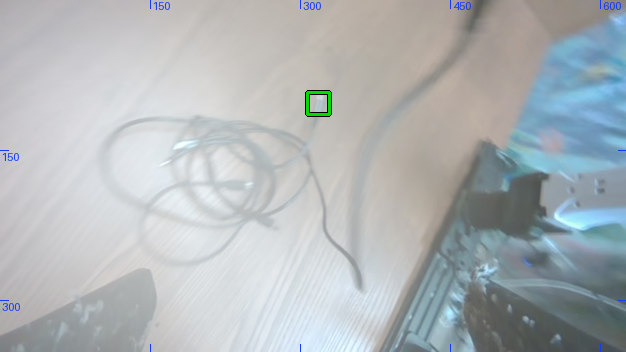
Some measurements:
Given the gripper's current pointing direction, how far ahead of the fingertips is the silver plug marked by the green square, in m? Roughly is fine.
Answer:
0.40
